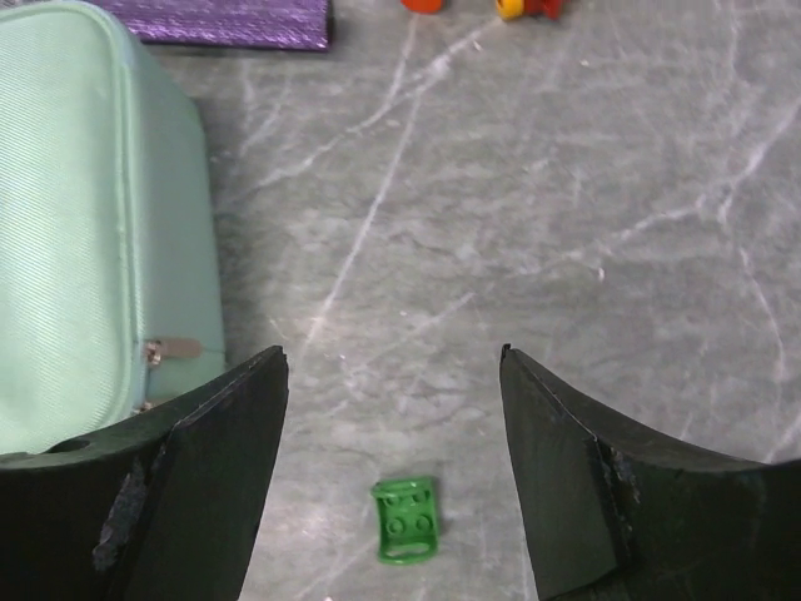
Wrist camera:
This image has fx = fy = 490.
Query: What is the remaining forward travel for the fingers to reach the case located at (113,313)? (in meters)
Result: ~0.065 m
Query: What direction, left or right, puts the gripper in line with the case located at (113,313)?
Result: Left
